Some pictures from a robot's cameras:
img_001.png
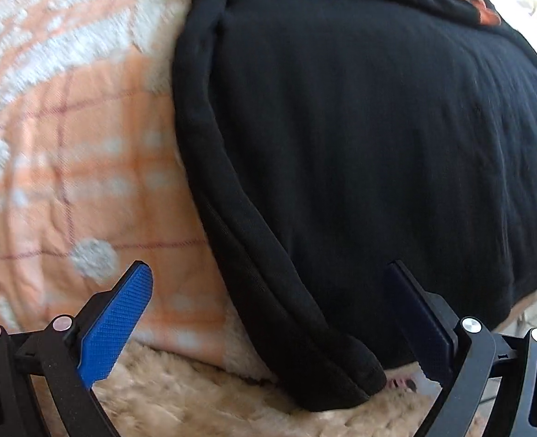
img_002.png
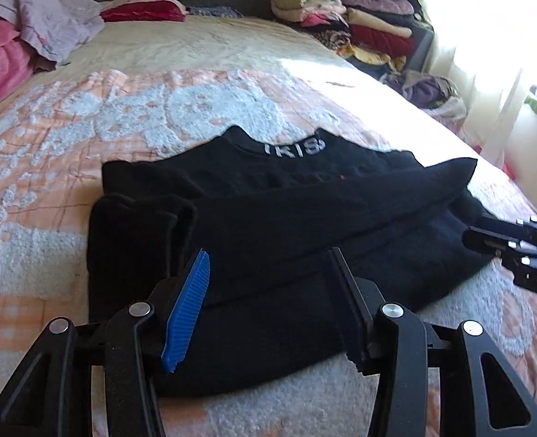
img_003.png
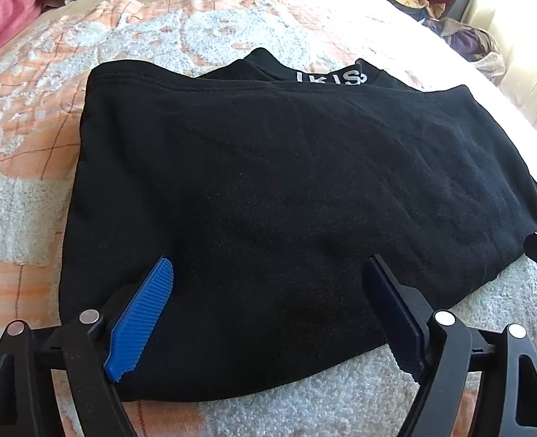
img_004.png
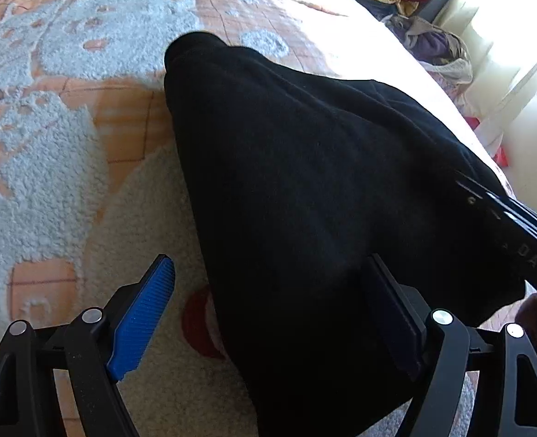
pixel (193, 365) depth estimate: 13 centimetres
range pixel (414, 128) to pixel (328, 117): 6 centimetres
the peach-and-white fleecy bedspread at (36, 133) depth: 14 centimetres
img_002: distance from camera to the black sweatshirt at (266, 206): 21 centimetres
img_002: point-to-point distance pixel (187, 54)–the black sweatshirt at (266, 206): 63 centimetres
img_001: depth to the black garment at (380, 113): 13 centimetres
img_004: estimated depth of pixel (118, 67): 20 centimetres
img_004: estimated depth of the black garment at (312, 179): 13 centimetres
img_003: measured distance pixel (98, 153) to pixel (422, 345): 17 centimetres
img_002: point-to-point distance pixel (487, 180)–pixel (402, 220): 37 centimetres
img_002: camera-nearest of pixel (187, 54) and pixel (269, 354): pixel (269, 354)
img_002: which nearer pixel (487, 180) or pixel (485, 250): pixel (485, 250)
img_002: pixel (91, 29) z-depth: 74 centimetres
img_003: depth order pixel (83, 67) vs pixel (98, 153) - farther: pixel (83, 67)
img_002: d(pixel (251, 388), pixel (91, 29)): 120 centimetres
